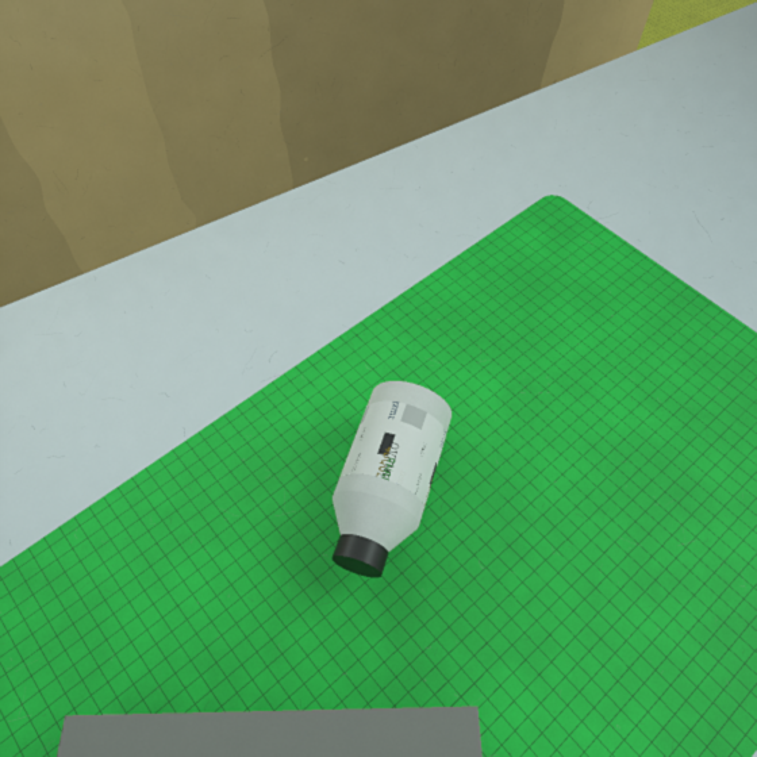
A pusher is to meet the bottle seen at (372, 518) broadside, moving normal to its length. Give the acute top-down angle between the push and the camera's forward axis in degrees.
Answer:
72
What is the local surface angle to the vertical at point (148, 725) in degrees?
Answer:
90
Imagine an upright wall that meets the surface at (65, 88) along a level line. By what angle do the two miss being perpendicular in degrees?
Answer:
90
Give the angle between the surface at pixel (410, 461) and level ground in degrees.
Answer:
29
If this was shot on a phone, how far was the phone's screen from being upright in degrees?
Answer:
58
